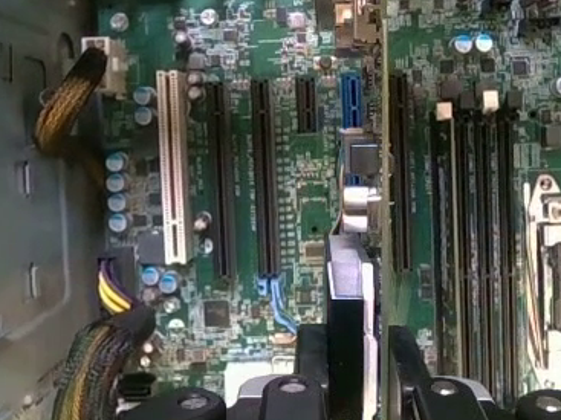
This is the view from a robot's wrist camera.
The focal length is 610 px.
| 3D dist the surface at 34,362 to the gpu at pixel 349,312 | 14.3 centimetres |
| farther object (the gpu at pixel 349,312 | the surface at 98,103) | The surface at 98,103 |
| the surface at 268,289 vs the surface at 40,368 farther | The surface at 268,289 |
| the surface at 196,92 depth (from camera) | 26.8 centimetres |
